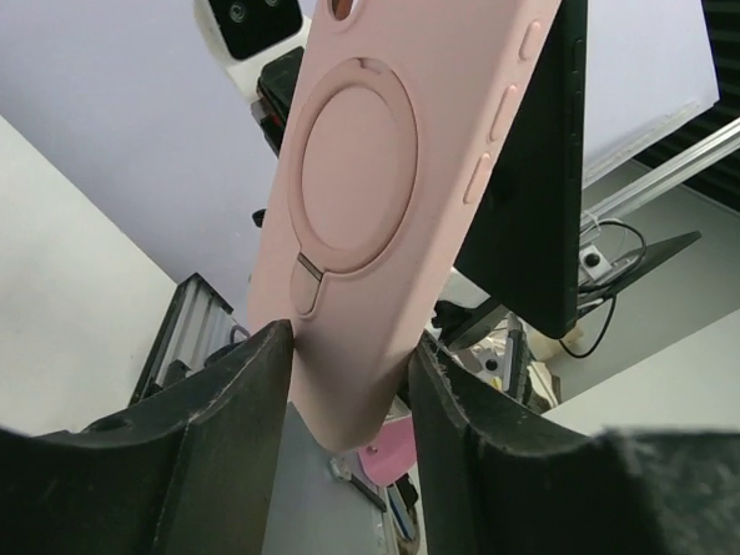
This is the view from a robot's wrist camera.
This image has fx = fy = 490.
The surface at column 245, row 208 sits 764 millimeters from the camera.
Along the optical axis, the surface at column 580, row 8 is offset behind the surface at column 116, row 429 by 54 millimeters.
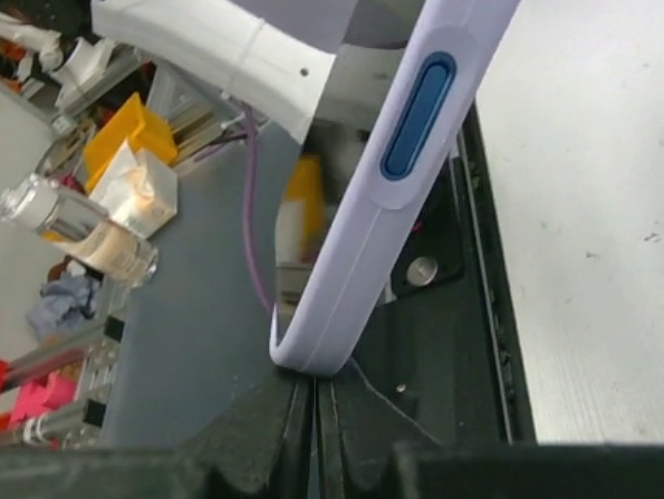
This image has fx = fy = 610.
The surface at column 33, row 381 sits 907 millimeters from the camera.
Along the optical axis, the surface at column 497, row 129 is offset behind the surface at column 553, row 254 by 107 millimeters.
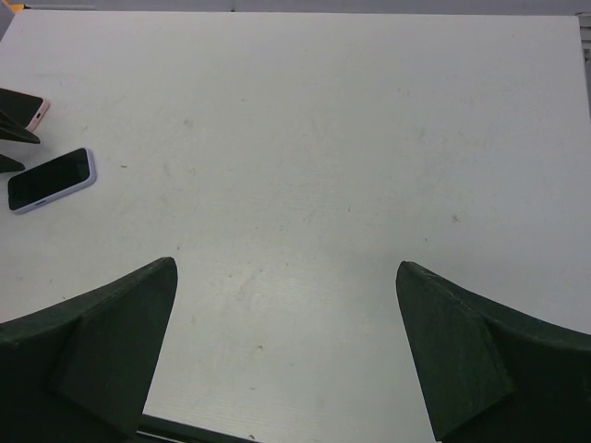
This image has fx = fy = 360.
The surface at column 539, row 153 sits 506 millimeters from the camera.
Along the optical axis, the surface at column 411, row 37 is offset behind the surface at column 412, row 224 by 111 millimeters.
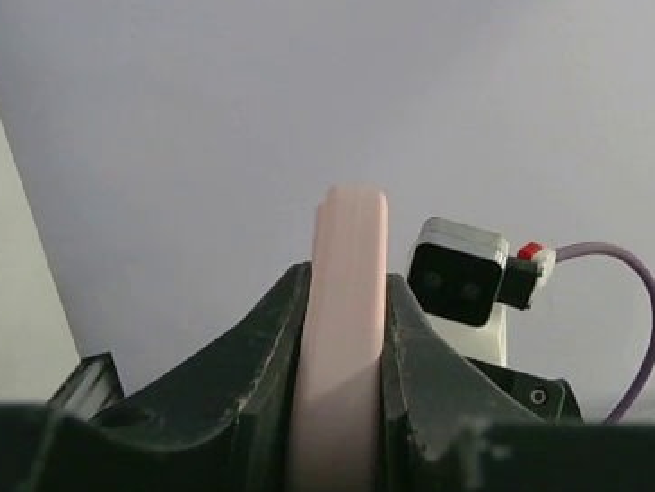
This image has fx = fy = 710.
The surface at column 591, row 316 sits 878 millimeters from the camera.
